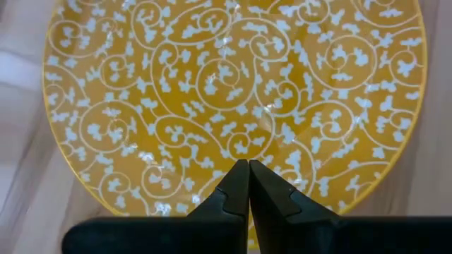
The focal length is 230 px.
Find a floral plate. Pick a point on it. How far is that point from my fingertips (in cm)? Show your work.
Where the fingertips would meet: pixel (249, 169), depth ≈ 11.0 cm
Floral plate: pixel (195, 84), depth ≈ 14.2 cm
Ahead = object depth − fingertip depth = 14.2 − 11.0 = 3.2 cm
Right of the fingertips ≈ -3.0 cm
Down from the fingertips ≈ -4.7 cm
Distance = √(ahead² + right² + down²) = √(3.2² + (-3.0)² + (-4.7)²) = 6.4 cm
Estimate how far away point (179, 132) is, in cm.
13.9
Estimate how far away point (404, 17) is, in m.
0.124
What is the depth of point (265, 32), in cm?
14.1
